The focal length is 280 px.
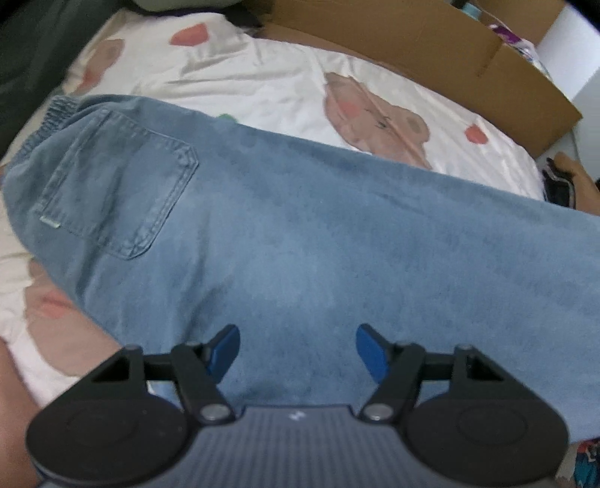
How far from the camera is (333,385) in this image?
9.42 inches

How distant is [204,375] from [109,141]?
333 mm

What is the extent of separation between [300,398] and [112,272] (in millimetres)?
218

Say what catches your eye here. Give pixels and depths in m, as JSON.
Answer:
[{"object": "bedsheet", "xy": [270, 78], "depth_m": 0.382}]

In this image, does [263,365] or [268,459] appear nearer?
[268,459]

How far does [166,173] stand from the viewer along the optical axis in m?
0.275

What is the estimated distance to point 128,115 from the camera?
27.2cm

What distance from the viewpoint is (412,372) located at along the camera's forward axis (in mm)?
74

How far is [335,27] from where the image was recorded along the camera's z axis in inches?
18.61

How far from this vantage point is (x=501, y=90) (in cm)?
38.4

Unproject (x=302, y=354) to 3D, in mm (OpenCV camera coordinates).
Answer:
(4, 88, 244)

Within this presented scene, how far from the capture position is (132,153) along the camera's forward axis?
0.270m

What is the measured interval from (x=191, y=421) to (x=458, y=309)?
1.000 ft

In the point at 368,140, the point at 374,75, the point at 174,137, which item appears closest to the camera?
the point at 174,137

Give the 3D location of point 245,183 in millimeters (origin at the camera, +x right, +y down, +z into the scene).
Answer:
(-58, -84, 292)

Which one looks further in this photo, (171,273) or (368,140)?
(368,140)

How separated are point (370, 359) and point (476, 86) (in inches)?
24.81

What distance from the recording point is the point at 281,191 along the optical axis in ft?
0.970
